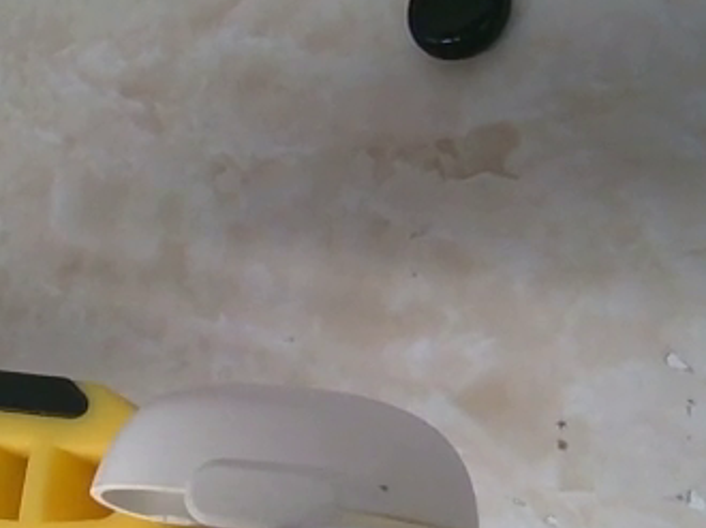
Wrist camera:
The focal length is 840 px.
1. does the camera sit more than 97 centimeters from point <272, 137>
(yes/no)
No
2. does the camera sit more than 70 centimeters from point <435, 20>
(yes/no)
No
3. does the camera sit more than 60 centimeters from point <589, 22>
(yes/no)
No
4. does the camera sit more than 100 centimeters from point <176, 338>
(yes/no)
No
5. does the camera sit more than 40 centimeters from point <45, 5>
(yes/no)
Yes
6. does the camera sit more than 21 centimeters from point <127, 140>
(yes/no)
Yes
